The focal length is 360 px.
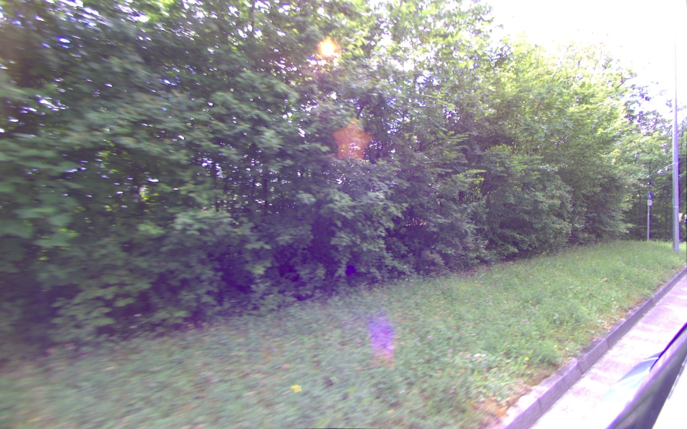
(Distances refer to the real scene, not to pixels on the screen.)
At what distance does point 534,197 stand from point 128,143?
8.66 m

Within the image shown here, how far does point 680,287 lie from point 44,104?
10.6 metres

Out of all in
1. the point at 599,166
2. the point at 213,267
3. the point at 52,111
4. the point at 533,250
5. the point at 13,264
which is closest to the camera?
the point at 52,111

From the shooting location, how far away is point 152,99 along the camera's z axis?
3.24 metres

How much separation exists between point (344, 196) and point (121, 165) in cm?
255

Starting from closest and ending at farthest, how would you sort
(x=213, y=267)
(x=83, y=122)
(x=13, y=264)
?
(x=83, y=122)
(x=13, y=264)
(x=213, y=267)

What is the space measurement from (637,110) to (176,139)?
27.0 m

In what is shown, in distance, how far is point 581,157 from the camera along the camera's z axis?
11.5 meters

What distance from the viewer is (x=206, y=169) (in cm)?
377

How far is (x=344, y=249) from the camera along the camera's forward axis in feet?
17.3

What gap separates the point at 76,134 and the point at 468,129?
5803 mm

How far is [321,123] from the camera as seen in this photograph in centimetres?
426

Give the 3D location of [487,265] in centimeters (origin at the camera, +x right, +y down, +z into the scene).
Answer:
(344, 122, 822)

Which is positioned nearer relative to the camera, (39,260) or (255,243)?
(39,260)

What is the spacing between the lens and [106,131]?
2751 mm

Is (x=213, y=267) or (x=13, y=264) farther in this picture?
(x=213, y=267)

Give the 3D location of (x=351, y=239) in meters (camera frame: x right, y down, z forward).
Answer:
(0.21, 0.47, 5.88)

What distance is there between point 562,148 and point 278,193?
1019 cm

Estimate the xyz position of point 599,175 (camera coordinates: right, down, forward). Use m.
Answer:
(9.85, -1.26, 13.43)

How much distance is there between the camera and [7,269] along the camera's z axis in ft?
11.0

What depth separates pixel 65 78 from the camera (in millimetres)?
2933

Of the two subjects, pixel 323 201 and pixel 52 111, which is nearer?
pixel 52 111

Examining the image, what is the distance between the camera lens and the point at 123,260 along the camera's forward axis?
133 inches
